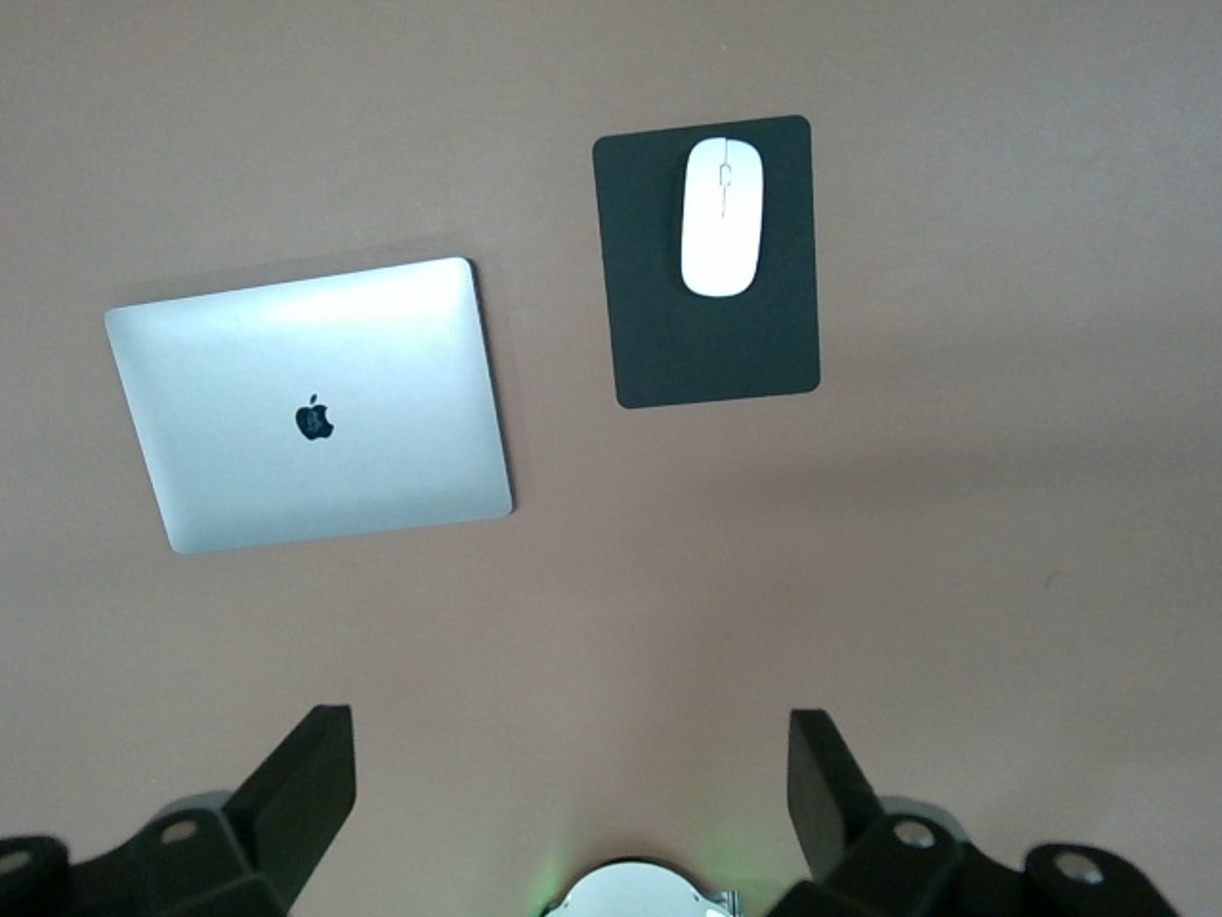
For a viewer looking at a mirror reflection of this photo, which item sits on the right-hand side, the silver laptop or the mouse? Return JSON. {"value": "the silver laptop"}
Shooting from very close at one fixed distance, which of the silver laptop or the mouse would need fewer photos stitched together to cover all of it? Return JSON. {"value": "the mouse"}
To close the gap between the mouse and the silver laptop by moving only the mouse, which way should the arm slide it in the image, right or left? Return JSON. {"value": "left"}
Is it a mistake to think the mouse is larger in real life than the silver laptop? Return JSON. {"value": "yes"}
